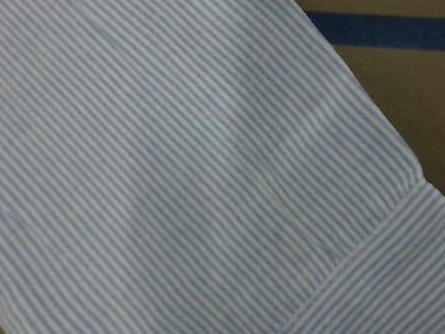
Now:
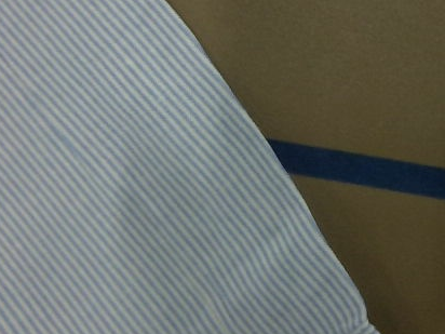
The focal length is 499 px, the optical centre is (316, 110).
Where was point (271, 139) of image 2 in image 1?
[307, 10]
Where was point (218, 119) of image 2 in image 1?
out of view
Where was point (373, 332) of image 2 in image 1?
[431, 190]
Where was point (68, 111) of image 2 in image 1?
[103, 4]
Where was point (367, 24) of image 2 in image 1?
out of view
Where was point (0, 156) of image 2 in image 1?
[43, 54]
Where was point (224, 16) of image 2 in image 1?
out of view
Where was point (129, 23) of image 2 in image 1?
out of view
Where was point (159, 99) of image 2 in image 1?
out of view
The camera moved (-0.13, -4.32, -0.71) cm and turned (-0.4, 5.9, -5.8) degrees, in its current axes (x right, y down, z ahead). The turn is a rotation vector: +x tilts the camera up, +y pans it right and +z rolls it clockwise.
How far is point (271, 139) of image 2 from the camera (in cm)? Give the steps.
In image 1: (307, 10)
Lens distortion: small
Without the rotation = (307, 10) rotated by (0.4, -5.9, 5.8) degrees = (266, 3)
Shift in y = 3 − 139 = -136 px
Pixels from centre = 3 − 110 = -107 px
Depth = (focal length × move down − pixels from centre × move ahead) / shift = (499 × (-4.32) − (-107) × (-0.71)) / (-136) = (-2155.68 − 75.97) / (-136) = -2231.65 / (-136) = 16.4 cm
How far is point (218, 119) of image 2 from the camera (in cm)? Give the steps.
In image 1: out of view, so can't triangulate
Depth ≈ 15.9 cm
